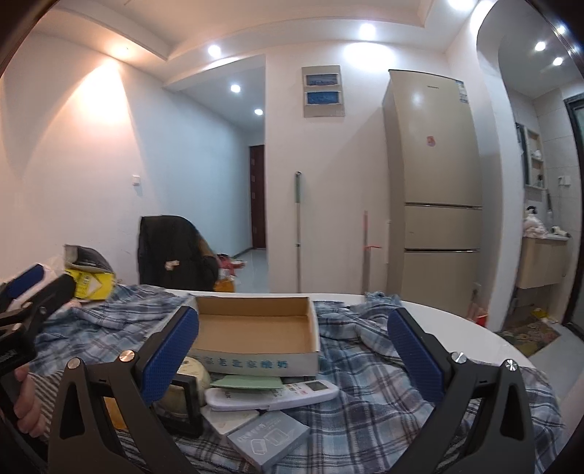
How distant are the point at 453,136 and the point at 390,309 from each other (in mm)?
1153

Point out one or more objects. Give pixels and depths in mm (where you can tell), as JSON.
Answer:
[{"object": "grey box", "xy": [267, 438]}, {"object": "empty cardboard box", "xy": [255, 335], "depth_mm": 357}, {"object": "blue plaid cloth", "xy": [365, 375], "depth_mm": 249}, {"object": "white remote", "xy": [274, 396], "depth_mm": 193}, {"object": "white box", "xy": [230, 415], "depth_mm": 170}, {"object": "round cream tin", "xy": [192, 368], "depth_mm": 207}]

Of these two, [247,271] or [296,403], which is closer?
[296,403]

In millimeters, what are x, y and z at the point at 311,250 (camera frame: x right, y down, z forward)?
(154, 53, 1704)

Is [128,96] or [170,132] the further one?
[170,132]

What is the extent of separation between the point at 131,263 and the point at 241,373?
2066mm

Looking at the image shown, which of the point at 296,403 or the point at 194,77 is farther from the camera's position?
the point at 194,77

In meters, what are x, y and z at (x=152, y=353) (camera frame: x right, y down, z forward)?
(-0.052, 0.041, 0.065)

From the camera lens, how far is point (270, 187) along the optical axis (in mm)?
1712

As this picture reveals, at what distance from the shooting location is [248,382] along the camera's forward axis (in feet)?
0.658

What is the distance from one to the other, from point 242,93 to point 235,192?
183.1cm

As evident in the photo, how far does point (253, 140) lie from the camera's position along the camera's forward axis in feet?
13.951

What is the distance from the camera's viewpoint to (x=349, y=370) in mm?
268

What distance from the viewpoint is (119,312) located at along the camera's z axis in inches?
14.43

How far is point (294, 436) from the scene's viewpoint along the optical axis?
0.491ft

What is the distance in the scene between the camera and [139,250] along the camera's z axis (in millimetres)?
1349

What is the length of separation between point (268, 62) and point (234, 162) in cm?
240.4

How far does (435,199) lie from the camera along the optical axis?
39.82 inches
